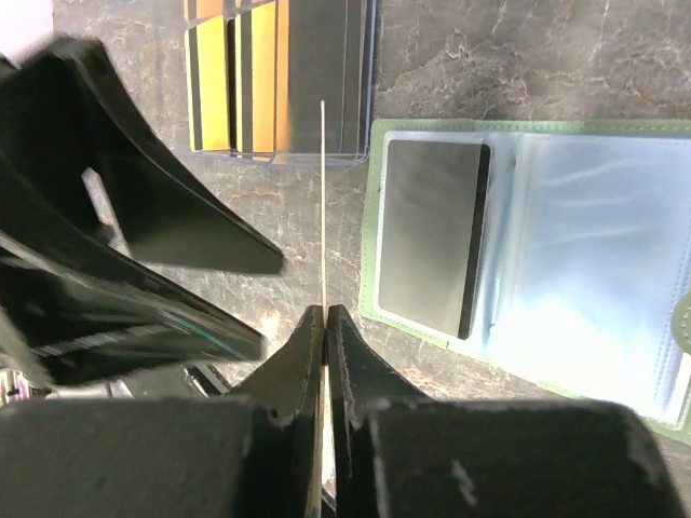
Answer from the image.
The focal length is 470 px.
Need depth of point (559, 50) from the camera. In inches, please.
approx. 6.8 inches

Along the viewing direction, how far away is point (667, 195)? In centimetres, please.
approx. 15.6 centimetres

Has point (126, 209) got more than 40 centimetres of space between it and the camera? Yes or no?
no

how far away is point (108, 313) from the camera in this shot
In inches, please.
approx. 6.5 inches

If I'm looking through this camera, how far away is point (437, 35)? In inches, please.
approx. 8.2 inches

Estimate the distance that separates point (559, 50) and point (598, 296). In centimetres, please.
approx. 9.2 centimetres

